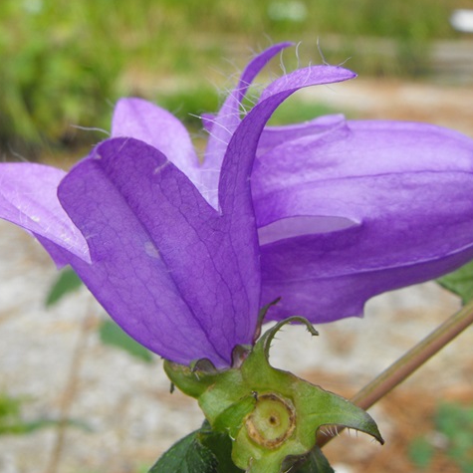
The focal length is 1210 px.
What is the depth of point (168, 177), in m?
0.084
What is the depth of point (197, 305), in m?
0.090
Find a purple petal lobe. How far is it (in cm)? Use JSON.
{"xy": [162, 254], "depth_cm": 8.7}
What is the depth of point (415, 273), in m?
0.097
